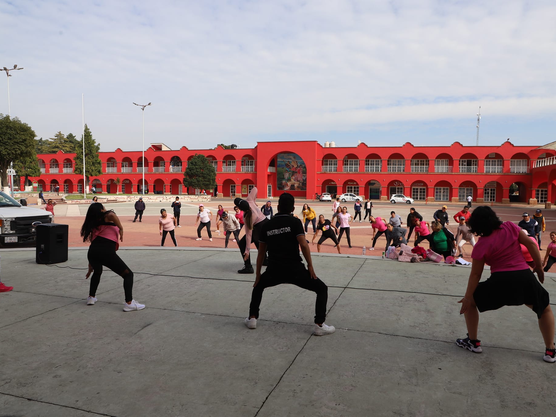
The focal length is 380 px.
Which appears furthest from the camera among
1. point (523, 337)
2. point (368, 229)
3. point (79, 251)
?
point (368, 229)

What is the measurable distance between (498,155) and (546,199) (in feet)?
26.5

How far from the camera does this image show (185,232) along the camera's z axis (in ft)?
56.6

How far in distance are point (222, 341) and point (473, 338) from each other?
244 cm

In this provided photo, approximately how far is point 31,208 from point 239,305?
32.7 feet

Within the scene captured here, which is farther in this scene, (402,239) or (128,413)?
(402,239)

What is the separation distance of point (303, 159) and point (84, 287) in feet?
167

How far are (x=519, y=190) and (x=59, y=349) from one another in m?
61.9

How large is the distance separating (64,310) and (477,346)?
4.75 m

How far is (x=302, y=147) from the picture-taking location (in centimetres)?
5506

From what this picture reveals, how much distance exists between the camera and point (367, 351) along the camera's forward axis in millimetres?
3649

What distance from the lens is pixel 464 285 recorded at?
19.9ft

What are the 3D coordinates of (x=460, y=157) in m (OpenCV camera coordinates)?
(24.72, -6.94, 51.54)

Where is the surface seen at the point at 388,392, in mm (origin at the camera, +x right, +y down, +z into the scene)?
(847, 1407, 2920)

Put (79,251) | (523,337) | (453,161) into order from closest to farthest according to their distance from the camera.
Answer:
(523,337) → (79,251) → (453,161)

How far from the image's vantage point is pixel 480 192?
50.4 metres

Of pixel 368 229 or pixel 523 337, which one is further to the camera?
pixel 368 229

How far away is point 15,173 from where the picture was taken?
53.2 metres

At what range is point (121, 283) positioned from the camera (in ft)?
20.6

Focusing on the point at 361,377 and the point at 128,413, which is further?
the point at 361,377

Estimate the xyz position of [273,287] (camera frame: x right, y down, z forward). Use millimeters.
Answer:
(-74, 1252, 6072)

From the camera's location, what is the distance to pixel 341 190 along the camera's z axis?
5515 cm

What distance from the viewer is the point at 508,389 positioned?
2.96 m
